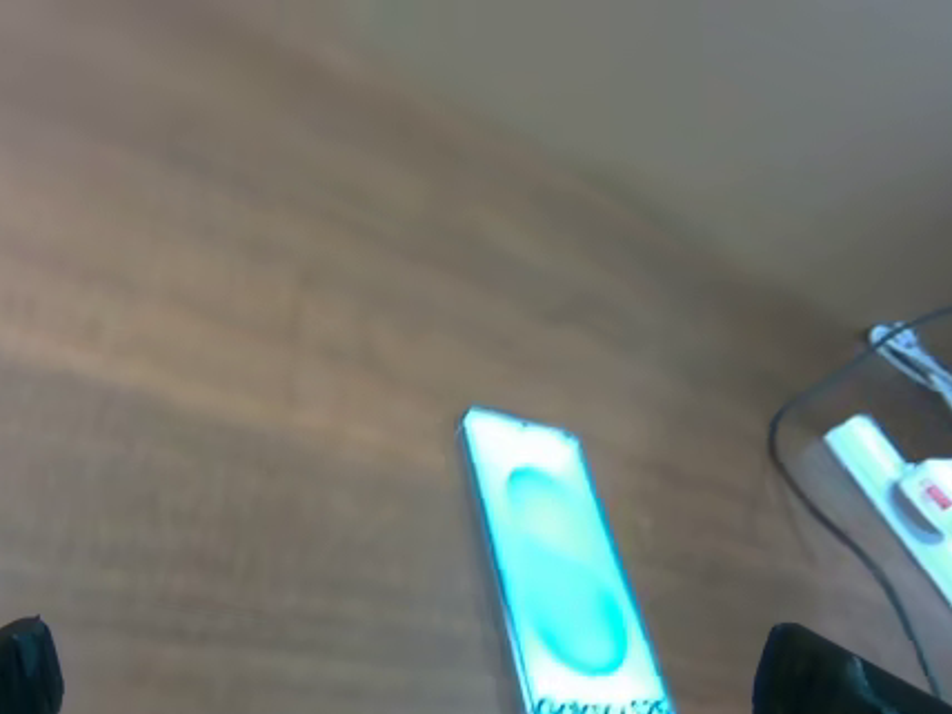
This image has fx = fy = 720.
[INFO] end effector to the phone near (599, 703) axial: 4.6 inches
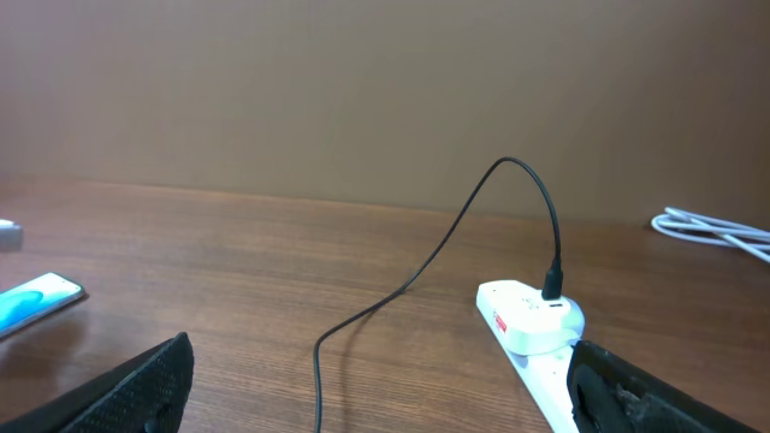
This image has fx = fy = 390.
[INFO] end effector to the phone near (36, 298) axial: 8.9 inches
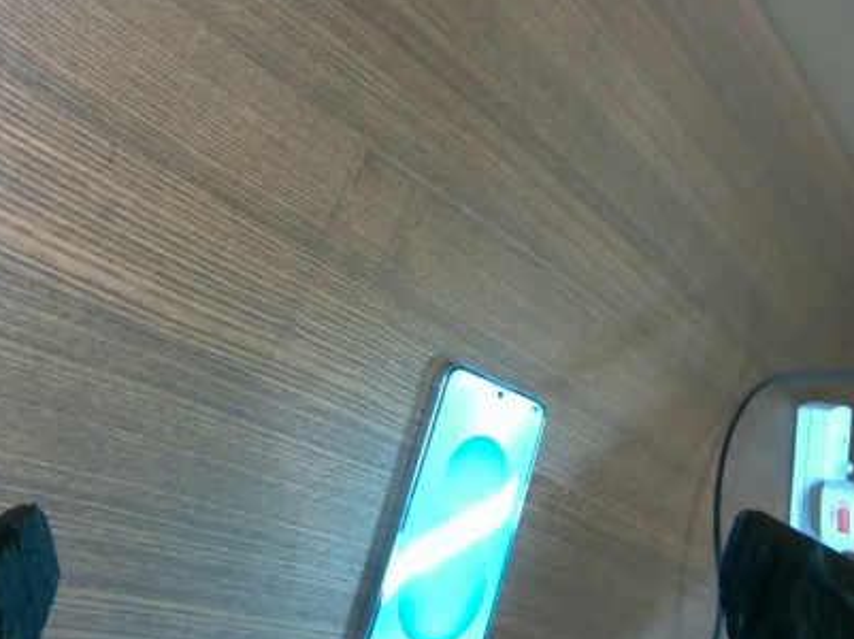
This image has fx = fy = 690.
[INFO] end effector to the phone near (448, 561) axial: 6.0 inches
